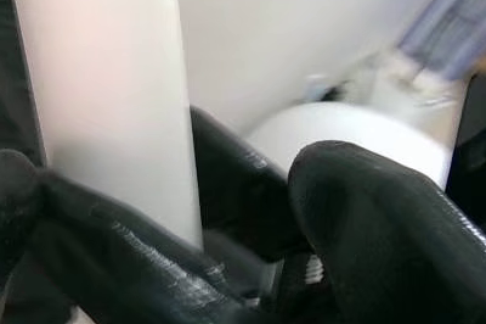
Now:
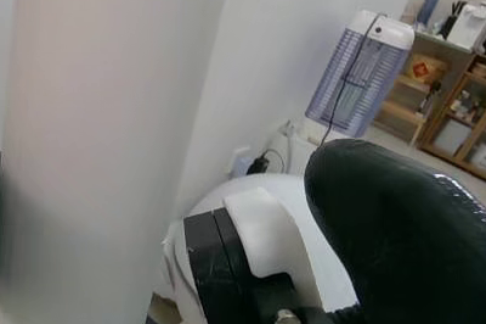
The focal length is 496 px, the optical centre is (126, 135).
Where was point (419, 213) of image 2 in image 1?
on the gripper
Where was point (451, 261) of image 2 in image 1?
on the gripper
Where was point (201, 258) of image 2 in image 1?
moved
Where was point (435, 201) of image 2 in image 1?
on the gripper
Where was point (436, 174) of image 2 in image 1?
on the gripper
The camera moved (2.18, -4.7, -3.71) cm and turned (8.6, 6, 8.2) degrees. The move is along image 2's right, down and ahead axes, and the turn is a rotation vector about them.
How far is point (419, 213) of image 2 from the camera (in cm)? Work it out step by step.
Match in image 1: it moves with the camera, so can't triangulate
Estimated depth ≈ 7.0 cm
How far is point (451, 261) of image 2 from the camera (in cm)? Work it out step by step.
Match in image 1: it moves with the camera, so can't triangulate
Estimated depth ≈ 6.5 cm
